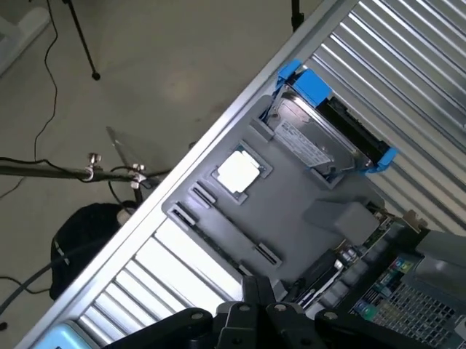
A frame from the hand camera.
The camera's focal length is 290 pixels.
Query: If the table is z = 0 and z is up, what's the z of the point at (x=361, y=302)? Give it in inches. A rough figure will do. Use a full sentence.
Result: Relative to the table, the height of the point at (x=361, y=302) is 1 in.
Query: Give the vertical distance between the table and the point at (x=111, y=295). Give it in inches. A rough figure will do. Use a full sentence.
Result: Measured up from the table, the point at (x=111, y=295) is at 0 in.
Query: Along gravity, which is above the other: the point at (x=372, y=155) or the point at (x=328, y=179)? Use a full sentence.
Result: The one that's higher is the point at (x=372, y=155).
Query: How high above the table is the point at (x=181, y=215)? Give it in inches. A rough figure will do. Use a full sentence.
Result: The point at (x=181, y=215) is 1 in above the table.
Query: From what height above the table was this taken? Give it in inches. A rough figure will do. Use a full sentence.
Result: The camera is 15 in above the table.
